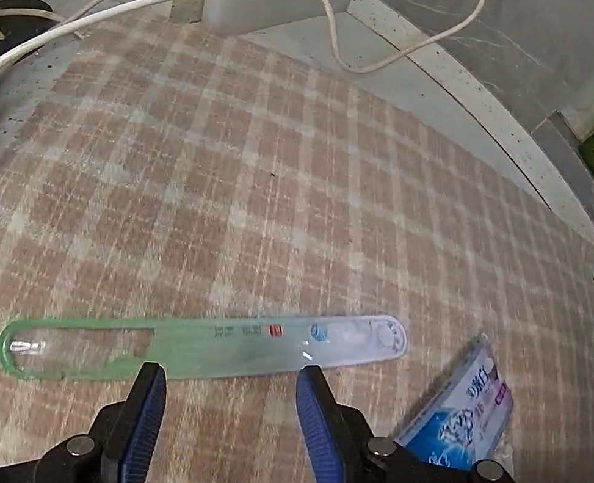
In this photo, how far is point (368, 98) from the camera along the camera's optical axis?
1.090 feet

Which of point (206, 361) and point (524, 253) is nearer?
point (206, 361)

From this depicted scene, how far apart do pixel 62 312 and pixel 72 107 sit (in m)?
0.137

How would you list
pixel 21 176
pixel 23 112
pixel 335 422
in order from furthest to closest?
pixel 23 112 > pixel 21 176 > pixel 335 422

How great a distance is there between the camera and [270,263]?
20.8 centimetres

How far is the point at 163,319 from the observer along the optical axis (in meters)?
0.168

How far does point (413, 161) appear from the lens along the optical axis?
0.320 meters

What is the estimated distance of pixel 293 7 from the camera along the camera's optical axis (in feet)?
1.192

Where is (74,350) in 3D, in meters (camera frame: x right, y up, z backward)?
(-0.099, -0.048, -0.143)

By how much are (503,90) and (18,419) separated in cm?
58.4

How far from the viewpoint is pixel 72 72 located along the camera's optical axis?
21.4cm

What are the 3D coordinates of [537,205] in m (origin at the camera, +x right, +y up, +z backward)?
(0.305, 0.052, -0.402)

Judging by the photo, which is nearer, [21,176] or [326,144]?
[21,176]

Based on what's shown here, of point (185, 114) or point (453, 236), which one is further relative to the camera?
point (453, 236)

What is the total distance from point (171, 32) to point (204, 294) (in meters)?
0.231

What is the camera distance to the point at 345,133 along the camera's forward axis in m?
0.294

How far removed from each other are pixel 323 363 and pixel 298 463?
0.054 m

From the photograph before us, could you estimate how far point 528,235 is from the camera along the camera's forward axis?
0.359m

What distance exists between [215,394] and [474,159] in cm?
35.7

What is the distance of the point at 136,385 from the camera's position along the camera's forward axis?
0.303 feet

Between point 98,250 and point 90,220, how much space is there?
0.018 meters

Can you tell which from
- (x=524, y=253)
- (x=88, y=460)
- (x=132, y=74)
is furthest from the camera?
(x=524, y=253)

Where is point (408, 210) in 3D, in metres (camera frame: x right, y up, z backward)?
(0.087, 0.025, -0.283)
